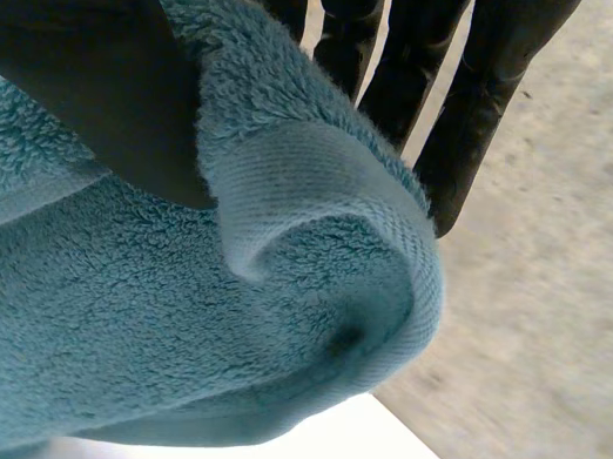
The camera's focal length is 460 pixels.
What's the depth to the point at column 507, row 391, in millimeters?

Depth: 577 mm.

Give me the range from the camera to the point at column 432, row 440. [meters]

0.609 m or so.

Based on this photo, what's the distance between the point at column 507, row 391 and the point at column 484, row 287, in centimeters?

Estimated: 13.0 cm.

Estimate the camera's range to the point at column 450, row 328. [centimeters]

Roughly 60.4 cm from the viewpoint.

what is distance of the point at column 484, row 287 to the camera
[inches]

Depth: 23.2 in.

